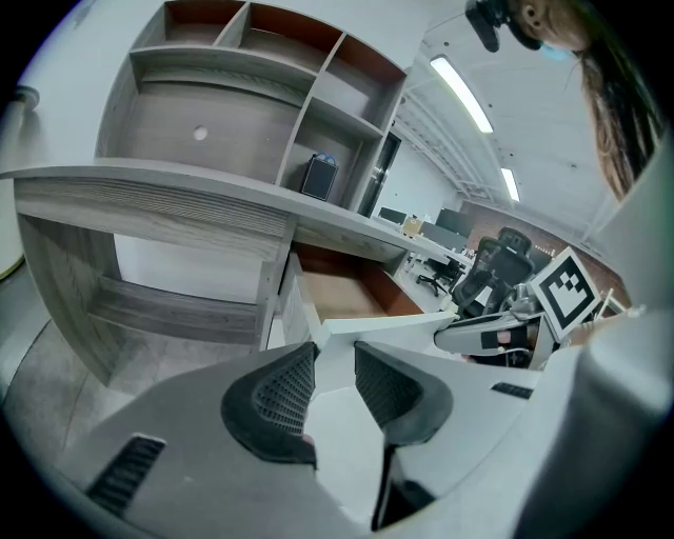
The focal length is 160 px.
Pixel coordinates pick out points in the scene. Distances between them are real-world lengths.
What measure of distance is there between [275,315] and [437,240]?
8.270 ft

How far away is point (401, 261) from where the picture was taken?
284 mm

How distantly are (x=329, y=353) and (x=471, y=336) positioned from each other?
5.97 inches

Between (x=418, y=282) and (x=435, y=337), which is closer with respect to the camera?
(x=435, y=337)

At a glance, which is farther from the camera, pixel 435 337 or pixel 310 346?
pixel 435 337

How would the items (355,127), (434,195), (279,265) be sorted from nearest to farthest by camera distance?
(279,265)
(355,127)
(434,195)

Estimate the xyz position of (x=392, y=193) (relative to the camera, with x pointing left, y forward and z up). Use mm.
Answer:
(-1358, 3426, 1758)

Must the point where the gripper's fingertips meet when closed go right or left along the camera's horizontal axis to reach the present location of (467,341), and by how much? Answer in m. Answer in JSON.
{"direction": "right", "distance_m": 0.135}

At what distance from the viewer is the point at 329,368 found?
0.375 ft

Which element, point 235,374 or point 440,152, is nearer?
point 235,374

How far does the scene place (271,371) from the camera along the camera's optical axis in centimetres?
6.8

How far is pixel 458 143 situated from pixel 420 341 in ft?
12.756

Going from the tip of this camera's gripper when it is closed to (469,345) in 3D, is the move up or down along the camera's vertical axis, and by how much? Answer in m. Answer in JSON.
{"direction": "down", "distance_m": 0.031}

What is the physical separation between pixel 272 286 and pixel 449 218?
2.684m

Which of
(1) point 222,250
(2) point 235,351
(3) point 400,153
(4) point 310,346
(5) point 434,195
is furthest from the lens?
(5) point 434,195

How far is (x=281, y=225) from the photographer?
0.587 feet

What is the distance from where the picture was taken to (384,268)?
0.305m

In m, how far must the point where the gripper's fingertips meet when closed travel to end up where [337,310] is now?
0.125

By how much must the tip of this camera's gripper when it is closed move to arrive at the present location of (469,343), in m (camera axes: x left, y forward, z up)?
(-0.137, 0.022, -0.029)

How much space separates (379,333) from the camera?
0.115 m

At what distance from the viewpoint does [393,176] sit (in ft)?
10.609

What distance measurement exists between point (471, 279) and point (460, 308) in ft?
0.917

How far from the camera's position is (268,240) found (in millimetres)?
182

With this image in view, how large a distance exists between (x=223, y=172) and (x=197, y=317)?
47.5 centimetres

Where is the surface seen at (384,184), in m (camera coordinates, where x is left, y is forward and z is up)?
(-1.143, 3.287, 1.887)

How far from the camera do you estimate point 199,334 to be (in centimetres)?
36.7

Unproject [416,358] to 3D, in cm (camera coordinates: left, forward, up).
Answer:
(-4.7, 7.8, -5.2)
